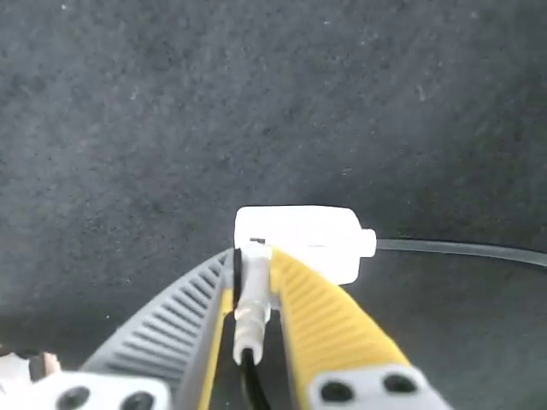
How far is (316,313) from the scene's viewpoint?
4.04 inches

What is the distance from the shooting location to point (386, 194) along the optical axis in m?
0.165

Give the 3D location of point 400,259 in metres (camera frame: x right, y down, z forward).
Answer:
(0.062, 0.027, 0.179)

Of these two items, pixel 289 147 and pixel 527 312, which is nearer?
pixel 289 147

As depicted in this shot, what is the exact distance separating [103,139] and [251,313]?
0.089 meters

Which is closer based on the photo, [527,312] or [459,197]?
[459,197]

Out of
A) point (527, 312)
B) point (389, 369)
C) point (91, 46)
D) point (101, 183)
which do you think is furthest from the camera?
point (527, 312)

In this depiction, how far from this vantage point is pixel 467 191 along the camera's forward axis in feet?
0.542

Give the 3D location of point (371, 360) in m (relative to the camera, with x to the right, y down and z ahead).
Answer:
(0.023, 0.034, 0.084)

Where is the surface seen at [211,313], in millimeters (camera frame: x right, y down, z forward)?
(-14, 29, 102)

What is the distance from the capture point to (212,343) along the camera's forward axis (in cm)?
10.0

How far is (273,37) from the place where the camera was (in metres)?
0.138

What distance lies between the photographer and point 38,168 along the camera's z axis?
0.514 ft

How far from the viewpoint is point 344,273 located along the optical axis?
0.512ft

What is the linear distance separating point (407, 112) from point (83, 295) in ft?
0.537

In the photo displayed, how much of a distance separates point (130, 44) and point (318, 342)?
117 mm

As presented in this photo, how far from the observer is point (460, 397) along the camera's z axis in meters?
0.218

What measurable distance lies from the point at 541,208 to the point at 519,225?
0.011 metres

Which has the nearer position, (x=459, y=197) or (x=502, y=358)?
(x=459, y=197)

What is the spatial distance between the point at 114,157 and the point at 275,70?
7.2cm

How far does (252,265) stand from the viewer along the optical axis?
0.137 metres

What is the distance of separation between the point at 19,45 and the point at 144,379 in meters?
0.127

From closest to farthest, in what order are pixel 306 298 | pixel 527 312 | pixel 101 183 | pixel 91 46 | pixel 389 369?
pixel 389 369 → pixel 306 298 → pixel 91 46 → pixel 101 183 → pixel 527 312
